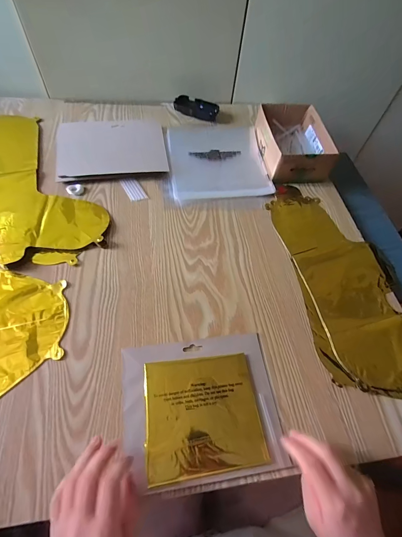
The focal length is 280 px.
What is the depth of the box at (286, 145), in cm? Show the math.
Edges: (258, 147), (336, 147)
Physical size ≈ 17.5 cm
Size in the image = 336 − 258 = 78 px
Depth = focal length × physical size / size in the image = 280 × 17.5 / 78 = 62.8 cm
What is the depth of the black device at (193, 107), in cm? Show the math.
Edges: (173, 101), (218, 114)
Physical size ≈ 11.5 cm
Size in the image = √((218 − 173)² + (114 − 101)²) = 47 px
Depth = focal length × physical size / size in the image = 280 × 11.5 / 47 = 68.5 cm
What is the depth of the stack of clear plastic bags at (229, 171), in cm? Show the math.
Edges: (170, 181), (272, 181)
Physical size ≈ 22.4 cm
Size in the image = 272 − 170 = 102 px
Depth = focal length × physical size / size in the image = 280 × 22.4 / 102 = 61.5 cm
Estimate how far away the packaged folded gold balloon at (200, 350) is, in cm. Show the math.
Edges: (123, 431), (277, 408)
Physical size ≈ 20.0 cm
Size in the image = √((277 − 123)² + (431 − 408)²) = 156 px
Depth = focal length × physical size / size in the image = 280 × 20.0 / 156 = 35.9 cm
